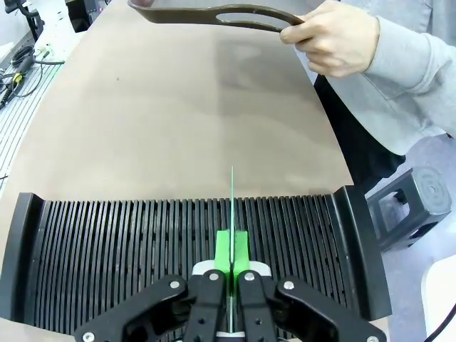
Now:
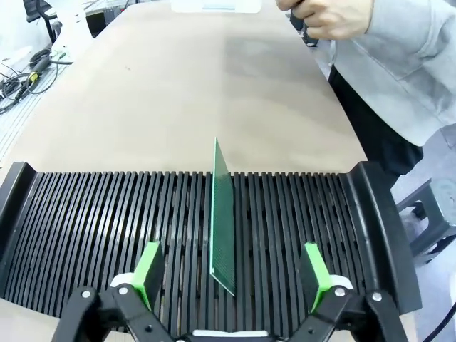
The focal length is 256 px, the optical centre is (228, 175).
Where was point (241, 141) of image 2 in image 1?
[236, 162]
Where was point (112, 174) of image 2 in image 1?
[120, 202]
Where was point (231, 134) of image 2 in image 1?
[227, 155]
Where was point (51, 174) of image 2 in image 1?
[59, 202]
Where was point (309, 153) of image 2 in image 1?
[298, 172]
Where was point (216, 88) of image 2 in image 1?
[208, 103]
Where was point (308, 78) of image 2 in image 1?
[296, 88]
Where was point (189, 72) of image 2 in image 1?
[180, 83]
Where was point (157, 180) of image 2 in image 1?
[164, 208]
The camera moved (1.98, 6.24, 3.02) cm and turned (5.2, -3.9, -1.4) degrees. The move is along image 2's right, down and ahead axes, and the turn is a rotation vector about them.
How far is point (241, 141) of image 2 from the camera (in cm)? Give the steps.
Match in image 1: (236, 162)
Lens distortion: small
Without the rotation = (236, 162) rotated by (-5.2, 3.9, 1.4) degrees = (254, 186)
Disparity in y = 186 - 141 = 45 px
Pixels from centre = 186 - 175 = 11 px
Depth = (focal length * move down - pixels from centre * move ahead) / disparity = (256 * 6.24 - 11 * 3.02) / 45 = (1597.44 - 33.22) / 45 = 1564.22 / 45 = 34.8 cm
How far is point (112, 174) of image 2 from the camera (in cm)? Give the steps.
Match in image 1: (120, 202)
Lens distortion: too large to triangulate
Estimated depth ~ 29.2 cm
